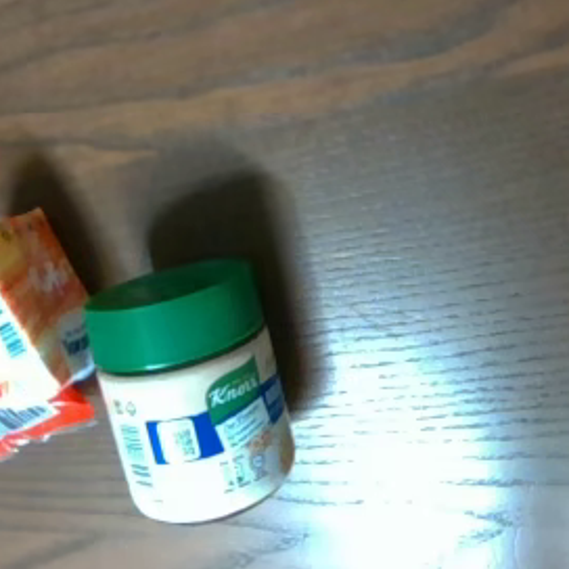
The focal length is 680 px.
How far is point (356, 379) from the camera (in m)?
0.282
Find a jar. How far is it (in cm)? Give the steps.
Location: (176, 327)
Edges: (110, 415), (274, 372)
Size in pixels = sqrt((274 - 110)**2 + (415 - 372)**2) = 170 px
Physical size ~ 6.0 cm
Depth = focal length * physical size / size in pixels = 680 * 6.0 / 170 = 24.0 cm
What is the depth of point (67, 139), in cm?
29.7
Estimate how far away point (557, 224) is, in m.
0.248
